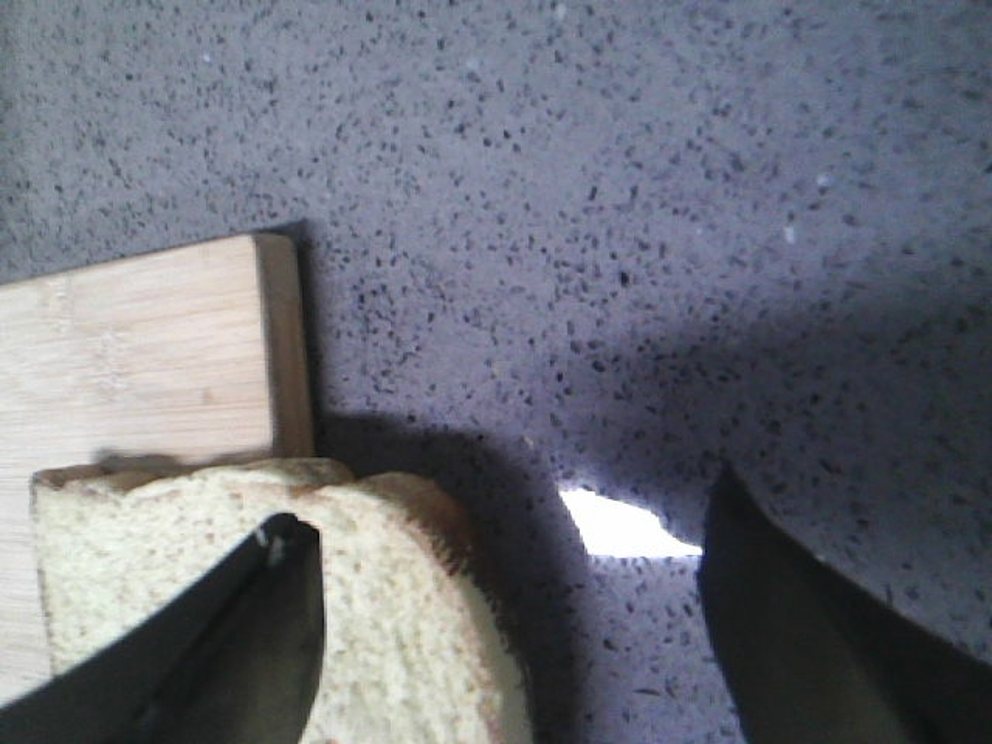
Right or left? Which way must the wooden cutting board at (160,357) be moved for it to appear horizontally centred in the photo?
right
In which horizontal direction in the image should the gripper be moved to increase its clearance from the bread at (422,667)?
right
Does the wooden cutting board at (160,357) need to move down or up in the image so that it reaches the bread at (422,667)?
down
